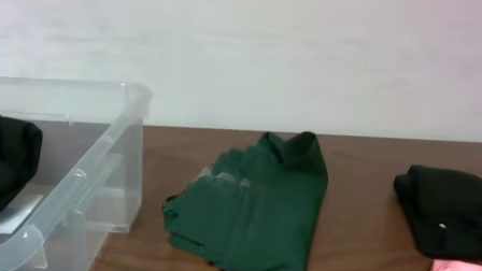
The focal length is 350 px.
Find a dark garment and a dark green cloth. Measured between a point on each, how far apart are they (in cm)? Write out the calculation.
Dark garment: pixel (465, 217), depth ~ 34.4 cm
Dark green cloth: pixel (242, 213), depth ~ 32.7 cm
Difference in the image plane ~ 22.4 cm
Depth difference = 34.4 - 32.7 = 1.7 cm
Total distance = sqrt(difference in the image plane**2 + depth difference**2) = sqrt(22.4**2 + 1.7**2) = 22.5 cm
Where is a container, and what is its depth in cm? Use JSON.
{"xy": [89, 114], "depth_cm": 38.6}
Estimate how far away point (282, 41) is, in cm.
54.5
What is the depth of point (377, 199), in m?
0.438
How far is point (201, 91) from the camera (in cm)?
59.8
